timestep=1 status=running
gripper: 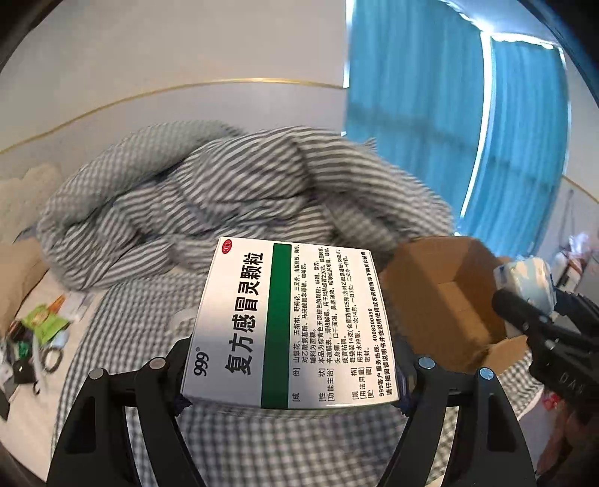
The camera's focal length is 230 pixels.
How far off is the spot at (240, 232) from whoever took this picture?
56.7cm.
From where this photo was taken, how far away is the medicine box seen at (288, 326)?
8.2cm.
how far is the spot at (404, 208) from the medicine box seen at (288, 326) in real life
42.8cm.
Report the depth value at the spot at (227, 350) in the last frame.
7.3cm.
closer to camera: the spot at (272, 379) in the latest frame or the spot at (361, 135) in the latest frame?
The spot at (272, 379) in the latest frame.
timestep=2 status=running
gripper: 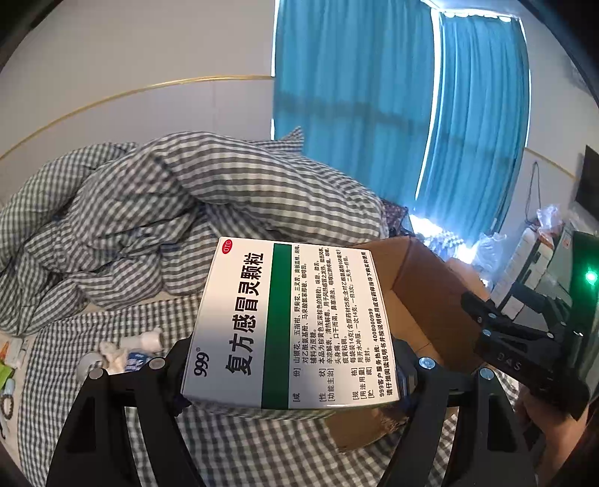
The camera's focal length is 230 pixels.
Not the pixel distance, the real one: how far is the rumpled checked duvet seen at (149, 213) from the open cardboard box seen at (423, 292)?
55.9cm.
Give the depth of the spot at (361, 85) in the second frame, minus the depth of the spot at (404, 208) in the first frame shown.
84.4cm.
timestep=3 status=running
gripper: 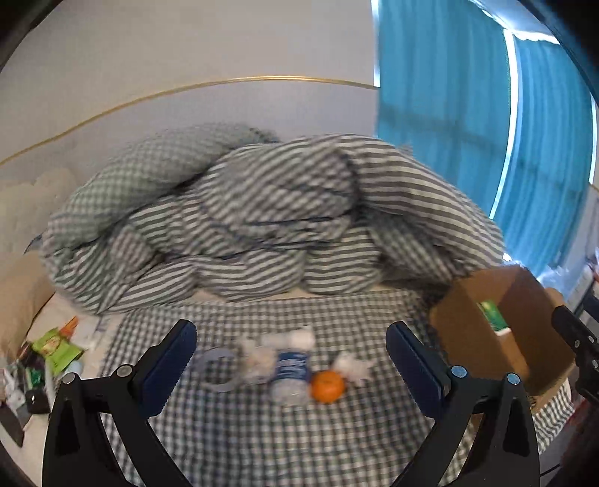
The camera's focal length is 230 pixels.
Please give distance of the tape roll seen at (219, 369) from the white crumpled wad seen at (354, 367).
23.8cm.
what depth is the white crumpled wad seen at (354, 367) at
35.0cm.
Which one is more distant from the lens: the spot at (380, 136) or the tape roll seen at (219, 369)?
The spot at (380, 136).
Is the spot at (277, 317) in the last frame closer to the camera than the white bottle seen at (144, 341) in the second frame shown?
No.
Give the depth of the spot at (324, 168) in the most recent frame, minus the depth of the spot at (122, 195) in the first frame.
-6.9cm.
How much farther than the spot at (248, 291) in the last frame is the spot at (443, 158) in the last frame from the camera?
85.5cm.
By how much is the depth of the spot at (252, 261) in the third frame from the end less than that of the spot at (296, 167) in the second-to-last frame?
28.9cm.
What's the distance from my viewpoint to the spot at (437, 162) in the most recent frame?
136.6cm.
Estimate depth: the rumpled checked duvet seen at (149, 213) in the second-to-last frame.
38.5cm.
